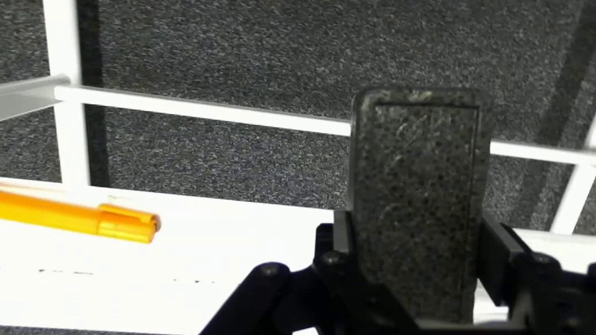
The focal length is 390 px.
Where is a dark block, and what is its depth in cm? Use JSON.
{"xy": [419, 165], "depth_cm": 14.8}
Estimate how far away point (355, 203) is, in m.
0.152
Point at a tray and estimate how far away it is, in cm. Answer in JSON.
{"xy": [202, 238], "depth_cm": 25.6}
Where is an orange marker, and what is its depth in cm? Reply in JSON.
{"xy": [61, 212], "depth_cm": 23.2}
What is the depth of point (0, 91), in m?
0.660
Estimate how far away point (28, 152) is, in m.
0.994
